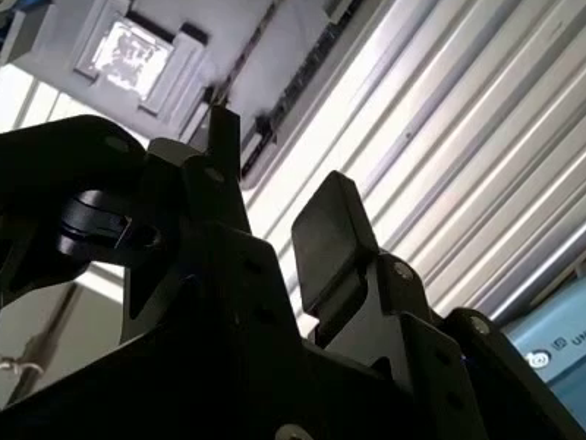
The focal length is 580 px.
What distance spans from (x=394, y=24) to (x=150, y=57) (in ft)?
0.464

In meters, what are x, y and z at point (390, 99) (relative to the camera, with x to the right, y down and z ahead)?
(0.059, -0.074, 0.355)

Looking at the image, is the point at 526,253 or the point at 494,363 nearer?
the point at 494,363

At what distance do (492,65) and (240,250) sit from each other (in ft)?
0.989

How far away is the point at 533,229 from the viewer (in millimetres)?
405

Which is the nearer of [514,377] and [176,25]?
[514,377]

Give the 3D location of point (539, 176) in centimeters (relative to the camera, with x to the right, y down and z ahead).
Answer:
(15.9, -2.8, 38.5)

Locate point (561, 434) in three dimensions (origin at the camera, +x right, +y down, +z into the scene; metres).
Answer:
(0.041, 0.033, 0.094)

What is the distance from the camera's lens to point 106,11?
308mm

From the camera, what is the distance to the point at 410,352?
0.092 metres

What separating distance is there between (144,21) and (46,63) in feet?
0.216

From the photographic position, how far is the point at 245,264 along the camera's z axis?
0.288ft

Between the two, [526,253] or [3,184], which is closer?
[3,184]

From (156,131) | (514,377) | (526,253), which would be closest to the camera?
(514,377)

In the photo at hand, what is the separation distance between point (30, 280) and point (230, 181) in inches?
1.65

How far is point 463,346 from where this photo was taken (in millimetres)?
113

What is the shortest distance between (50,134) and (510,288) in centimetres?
39.2

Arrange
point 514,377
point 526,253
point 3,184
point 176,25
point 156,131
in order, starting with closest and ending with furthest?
1. point 3,184
2. point 514,377
3. point 176,25
4. point 156,131
5. point 526,253

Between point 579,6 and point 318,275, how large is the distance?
28.2 centimetres

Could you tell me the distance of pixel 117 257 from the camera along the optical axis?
10.2 centimetres

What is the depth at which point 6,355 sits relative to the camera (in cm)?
54.1

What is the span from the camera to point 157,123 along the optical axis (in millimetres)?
349

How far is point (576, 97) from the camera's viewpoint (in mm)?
359
